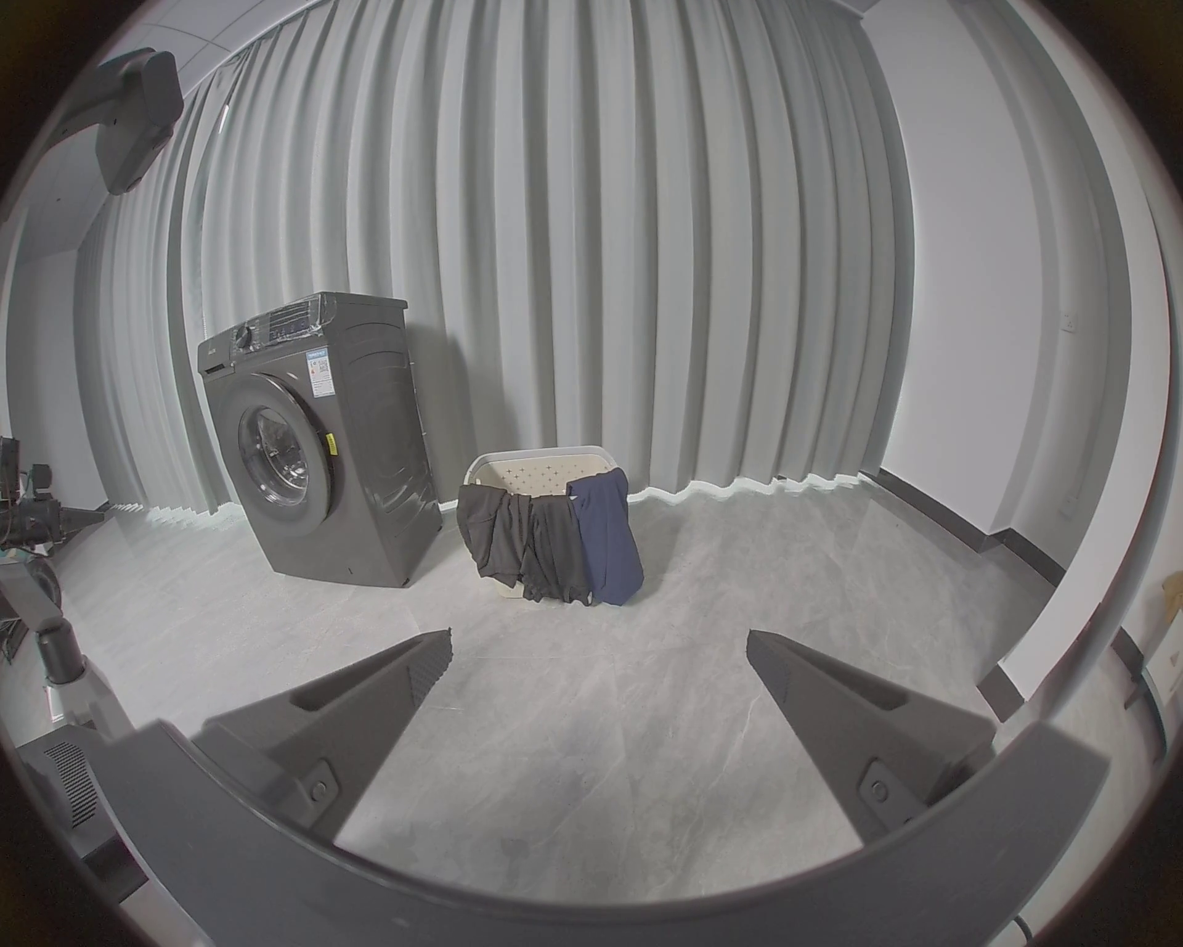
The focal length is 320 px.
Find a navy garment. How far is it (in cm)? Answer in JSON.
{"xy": [608, 538], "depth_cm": 74.7}
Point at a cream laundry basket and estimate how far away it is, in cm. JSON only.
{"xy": [538, 471], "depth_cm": 97.4}
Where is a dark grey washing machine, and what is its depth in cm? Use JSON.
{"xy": [323, 431], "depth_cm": 65.1}
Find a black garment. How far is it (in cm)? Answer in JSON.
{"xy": [519, 538], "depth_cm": 72.2}
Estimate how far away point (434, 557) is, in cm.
102.8
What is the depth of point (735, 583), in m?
0.894
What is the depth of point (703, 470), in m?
1.413
